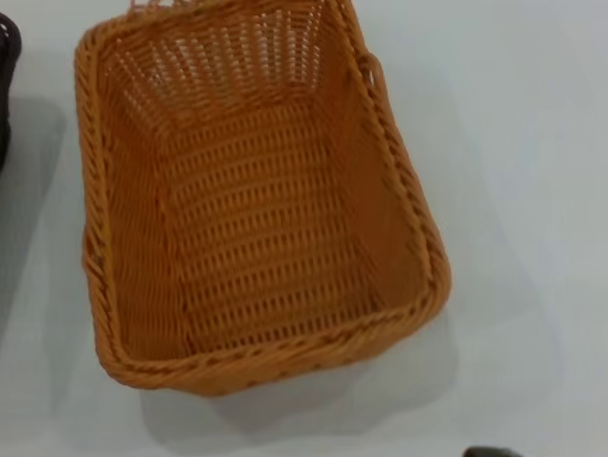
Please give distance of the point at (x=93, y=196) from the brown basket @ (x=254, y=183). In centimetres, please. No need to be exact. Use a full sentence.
A string stretched from the point at (x=93, y=196) to the brown basket @ (x=254, y=183) would measure 13 cm.
